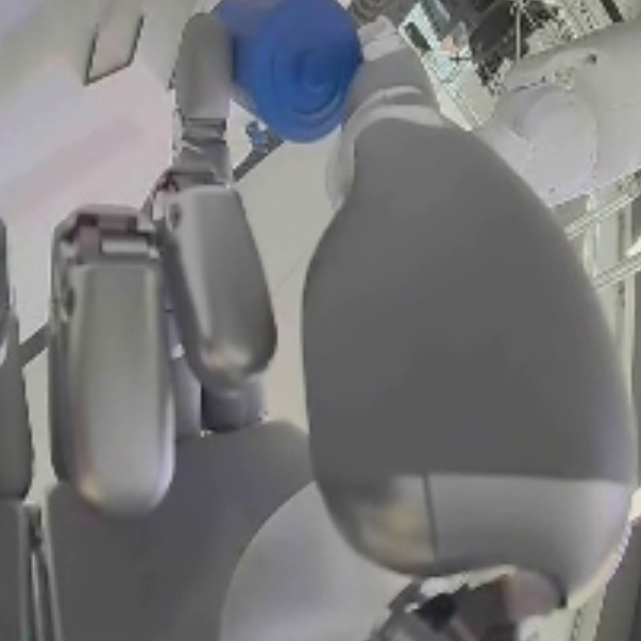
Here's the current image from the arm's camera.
- farther object (pixel (58, 192) | pixel (617, 71)): pixel (617, 71)
